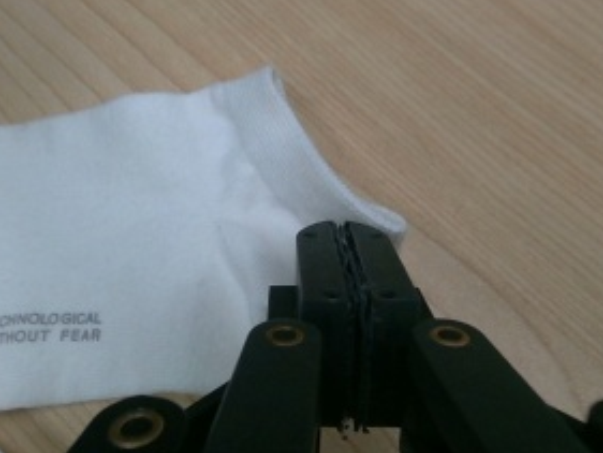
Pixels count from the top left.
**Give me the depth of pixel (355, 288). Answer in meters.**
0.083 meters

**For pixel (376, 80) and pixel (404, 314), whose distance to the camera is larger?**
Pixel (376, 80)

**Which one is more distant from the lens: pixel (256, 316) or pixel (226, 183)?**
Pixel (226, 183)

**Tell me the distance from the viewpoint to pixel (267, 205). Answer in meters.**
0.106 meters

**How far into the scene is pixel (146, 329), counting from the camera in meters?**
0.112 meters

